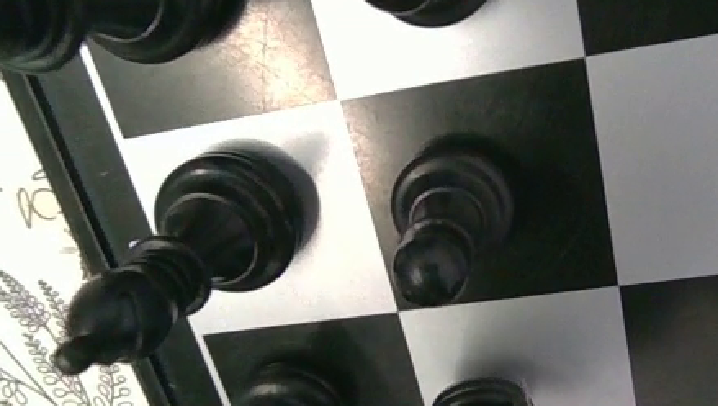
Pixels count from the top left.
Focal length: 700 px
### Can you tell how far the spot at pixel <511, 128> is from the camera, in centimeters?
Around 8.7 cm

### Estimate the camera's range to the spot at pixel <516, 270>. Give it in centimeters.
Around 9.5 cm

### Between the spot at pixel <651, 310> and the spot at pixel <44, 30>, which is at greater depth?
The spot at pixel <651, 310>

